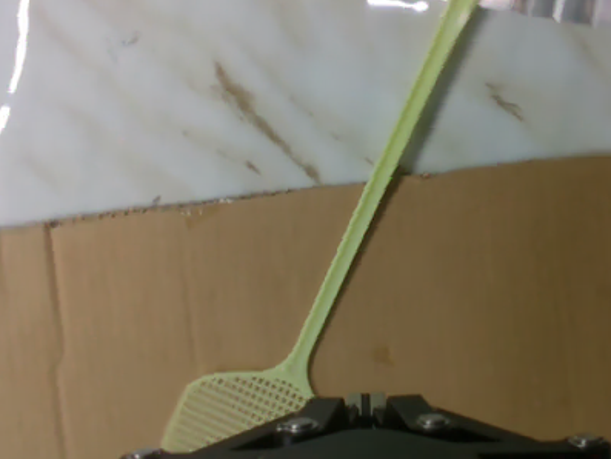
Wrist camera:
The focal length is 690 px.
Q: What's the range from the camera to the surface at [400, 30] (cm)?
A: Roughly 41.4cm
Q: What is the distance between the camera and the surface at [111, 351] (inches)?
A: Roughly 17.2in
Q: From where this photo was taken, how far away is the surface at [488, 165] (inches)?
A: Roughly 16.1in
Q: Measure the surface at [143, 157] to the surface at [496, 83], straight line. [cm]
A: Roughly 21.8cm
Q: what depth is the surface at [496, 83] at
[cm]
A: Roughly 40.7cm
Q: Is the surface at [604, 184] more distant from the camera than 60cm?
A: No
